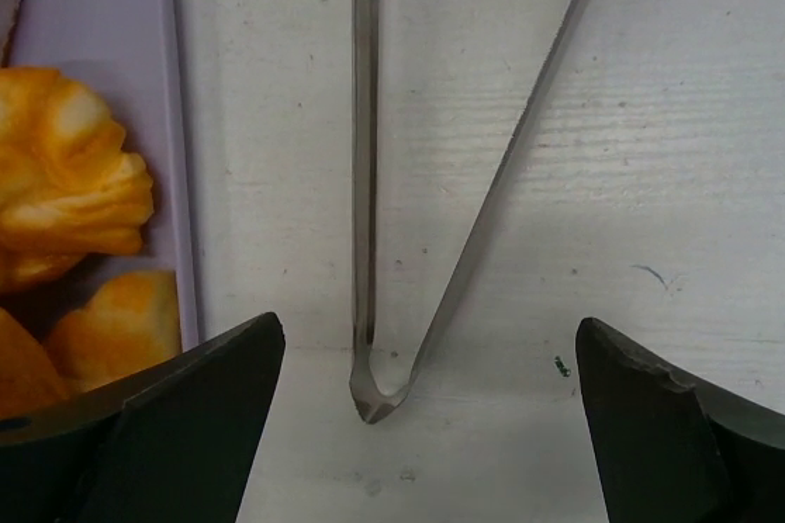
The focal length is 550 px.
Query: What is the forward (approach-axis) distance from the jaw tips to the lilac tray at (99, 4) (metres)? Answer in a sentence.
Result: The fingertips would come level with the lilac tray at (99, 4) after a forward move of 0.127 m.
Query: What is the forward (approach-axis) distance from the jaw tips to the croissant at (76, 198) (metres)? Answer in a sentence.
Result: The fingertips would come level with the croissant at (76, 198) after a forward move of 0.055 m.
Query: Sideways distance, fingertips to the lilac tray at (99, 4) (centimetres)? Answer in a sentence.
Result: I need to move sideways to line up with the lilac tray at (99, 4), and the move is 12.9 cm left.
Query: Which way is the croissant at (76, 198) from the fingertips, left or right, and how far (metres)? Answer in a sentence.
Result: The side-to-side move that centers the gripper on the croissant at (76, 198) is 0.123 m left.
